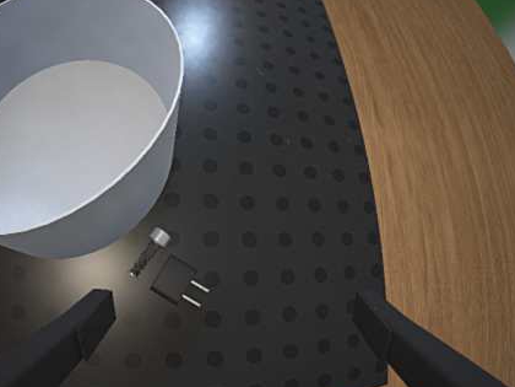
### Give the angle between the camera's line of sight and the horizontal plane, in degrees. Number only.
64

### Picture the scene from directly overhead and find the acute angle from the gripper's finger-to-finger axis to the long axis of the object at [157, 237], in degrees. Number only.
57

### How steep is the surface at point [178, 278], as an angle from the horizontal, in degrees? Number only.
0

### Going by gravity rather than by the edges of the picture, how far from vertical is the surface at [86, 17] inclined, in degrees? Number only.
0

